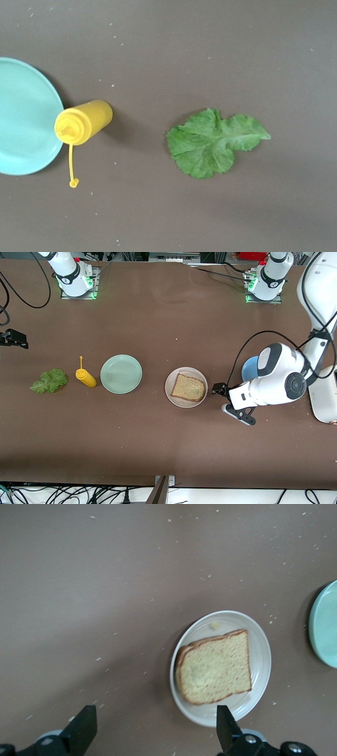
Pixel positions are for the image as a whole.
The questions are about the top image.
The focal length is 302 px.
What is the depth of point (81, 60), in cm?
49.3
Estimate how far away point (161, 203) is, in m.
0.555
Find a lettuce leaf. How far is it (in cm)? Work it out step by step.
Position in the image: (215, 143)
Opposite edges: (177, 166), (246, 116)
Size in pixels = sqrt((246 - 177)**2 + (166 - 116)**2) = 85 px
True size ~ 14.5 cm
Distance from the camera = focal length * true size / size in pixels = 302 * 14.5 / 85 = 51.5 cm
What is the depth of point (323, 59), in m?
0.470
